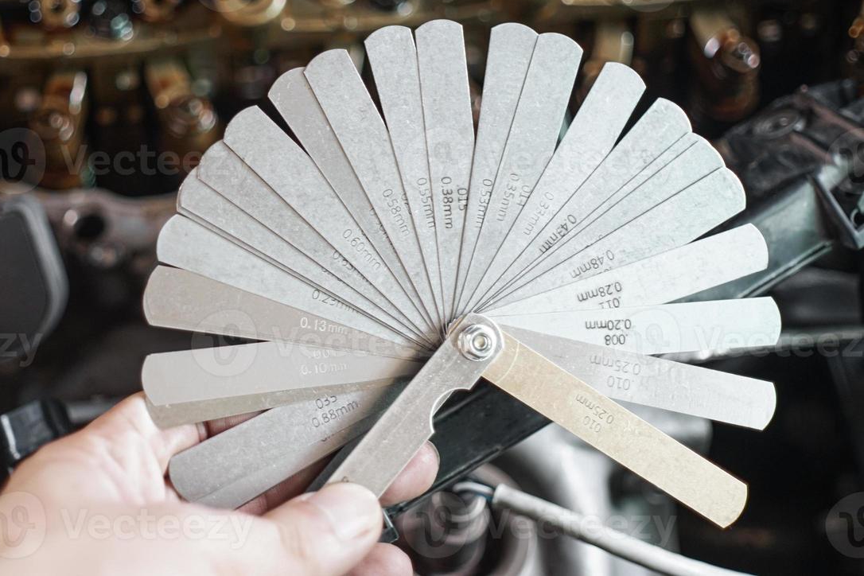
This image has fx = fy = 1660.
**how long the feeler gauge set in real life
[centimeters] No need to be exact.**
16 cm

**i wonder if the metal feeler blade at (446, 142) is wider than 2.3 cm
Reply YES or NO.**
NO

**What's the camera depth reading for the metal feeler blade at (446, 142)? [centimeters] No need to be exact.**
44 cm

